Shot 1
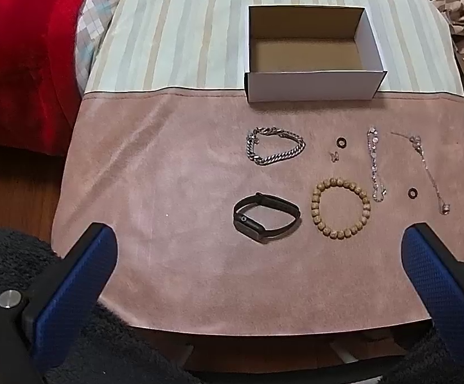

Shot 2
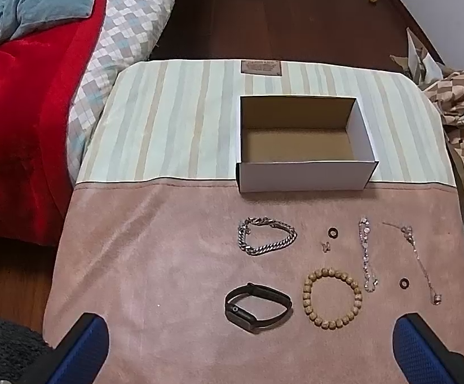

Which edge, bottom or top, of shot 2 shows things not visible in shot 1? Top
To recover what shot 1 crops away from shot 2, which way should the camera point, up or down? Up
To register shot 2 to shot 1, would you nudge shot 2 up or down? Up
